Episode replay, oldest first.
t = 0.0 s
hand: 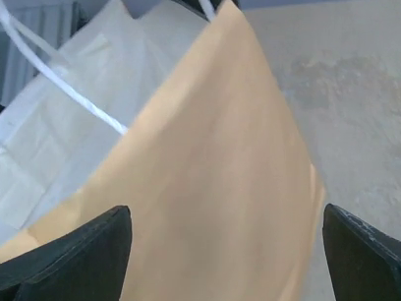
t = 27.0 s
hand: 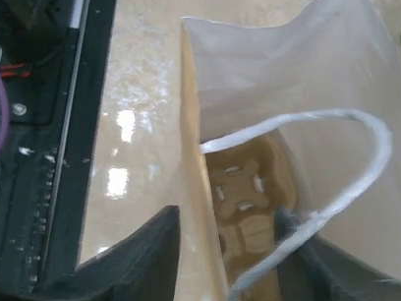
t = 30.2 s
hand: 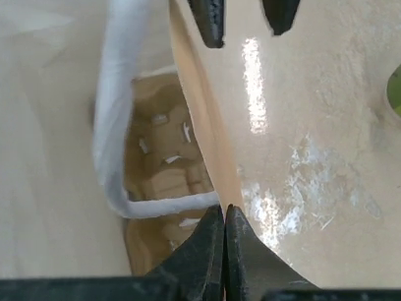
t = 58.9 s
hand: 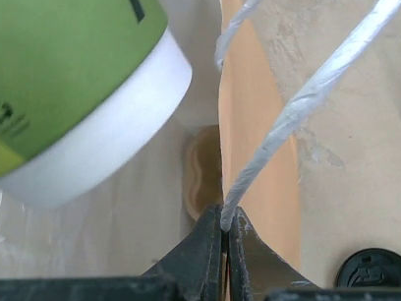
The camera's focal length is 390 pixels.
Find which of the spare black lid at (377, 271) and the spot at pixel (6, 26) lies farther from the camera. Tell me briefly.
It's the spare black lid at (377, 271).
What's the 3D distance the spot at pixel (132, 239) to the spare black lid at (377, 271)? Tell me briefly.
Somewhere around 27.8 centimetres.
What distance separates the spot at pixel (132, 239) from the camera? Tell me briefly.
Around 43.2 centimetres.
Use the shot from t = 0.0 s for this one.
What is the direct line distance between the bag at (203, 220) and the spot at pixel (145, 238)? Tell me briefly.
~4.4 centimetres
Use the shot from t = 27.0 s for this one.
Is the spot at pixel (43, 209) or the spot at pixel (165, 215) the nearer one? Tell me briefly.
The spot at pixel (165, 215) is closer to the camera.
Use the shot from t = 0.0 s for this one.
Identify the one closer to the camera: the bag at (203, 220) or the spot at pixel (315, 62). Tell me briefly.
Looks like the bag at (203, 220).
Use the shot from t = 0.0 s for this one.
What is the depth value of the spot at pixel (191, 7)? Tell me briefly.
Depth: 21.8 centimetres.
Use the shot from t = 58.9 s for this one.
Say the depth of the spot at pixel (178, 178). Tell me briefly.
44.2 centimetres from the camera.
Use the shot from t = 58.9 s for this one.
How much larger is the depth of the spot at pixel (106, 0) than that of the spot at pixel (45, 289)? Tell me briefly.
Looks like 5.0 centimetres.
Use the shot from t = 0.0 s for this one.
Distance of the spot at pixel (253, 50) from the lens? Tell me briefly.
Its depth is about 23.7 centimetres.
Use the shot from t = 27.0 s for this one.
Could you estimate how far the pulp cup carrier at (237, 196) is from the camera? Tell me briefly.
Estimated at 43.7 centimetres.
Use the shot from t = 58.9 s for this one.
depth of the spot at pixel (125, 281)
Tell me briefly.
It's roughly 3.4 centimetres from the lens.
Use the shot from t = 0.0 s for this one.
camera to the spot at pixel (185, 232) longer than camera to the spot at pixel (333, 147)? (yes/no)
no
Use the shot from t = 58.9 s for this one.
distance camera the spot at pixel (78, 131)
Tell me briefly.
About 8.8 centimetres from the camera.
